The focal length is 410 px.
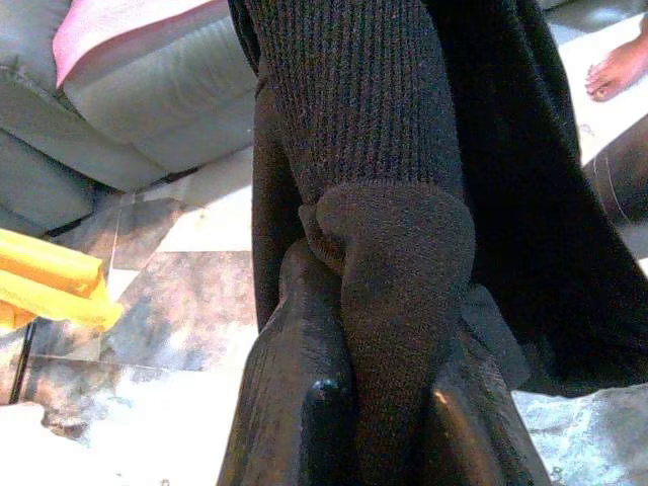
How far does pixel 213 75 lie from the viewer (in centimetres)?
88.3

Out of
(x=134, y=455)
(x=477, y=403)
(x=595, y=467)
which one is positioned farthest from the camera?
(x=134, y=455)

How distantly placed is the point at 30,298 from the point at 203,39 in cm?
57.6

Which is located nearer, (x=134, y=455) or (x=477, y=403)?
(x=477, y=403)

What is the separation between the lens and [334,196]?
0.069 metres

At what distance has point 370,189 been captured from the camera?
66 mm

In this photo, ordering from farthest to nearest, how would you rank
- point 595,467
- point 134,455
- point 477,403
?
point 134,455, point 595,467, point 477,403

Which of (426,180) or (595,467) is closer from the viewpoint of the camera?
(426,180)

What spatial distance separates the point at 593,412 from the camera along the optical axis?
0.686 metres

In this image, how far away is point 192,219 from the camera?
1142 millimetres

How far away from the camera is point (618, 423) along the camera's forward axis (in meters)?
0.671

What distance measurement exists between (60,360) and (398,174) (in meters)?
1.283

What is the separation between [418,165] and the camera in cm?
6.7

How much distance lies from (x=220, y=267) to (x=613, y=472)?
2.879 ft

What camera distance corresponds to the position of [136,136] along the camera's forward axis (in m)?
0.963

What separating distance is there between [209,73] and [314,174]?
909 mm

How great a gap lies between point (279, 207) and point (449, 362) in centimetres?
6.1

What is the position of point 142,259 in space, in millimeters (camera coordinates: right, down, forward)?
(-509, 47, 1139)

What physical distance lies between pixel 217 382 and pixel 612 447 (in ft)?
2.465

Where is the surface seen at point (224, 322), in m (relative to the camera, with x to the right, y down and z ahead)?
(-0.240, 0.189, 0.975)

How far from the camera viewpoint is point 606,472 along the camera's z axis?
2.136ft

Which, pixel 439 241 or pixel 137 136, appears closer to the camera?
pixel 439 241

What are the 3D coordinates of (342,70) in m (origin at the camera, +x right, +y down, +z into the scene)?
(0.003, -0.030, 0.072)
